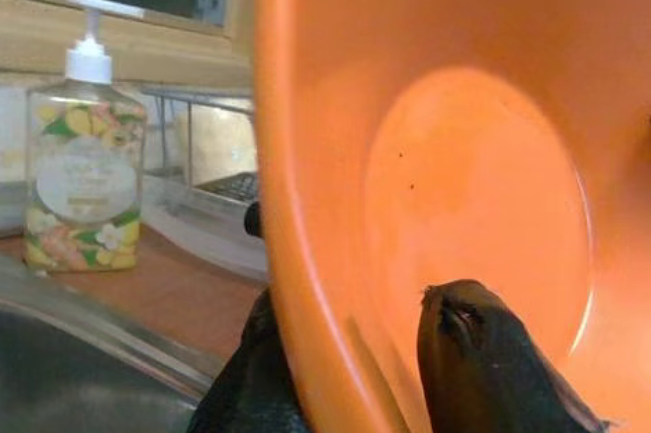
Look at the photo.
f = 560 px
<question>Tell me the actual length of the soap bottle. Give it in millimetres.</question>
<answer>162 millimetres.</answer>
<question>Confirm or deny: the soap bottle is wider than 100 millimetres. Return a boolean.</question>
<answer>False</answer>
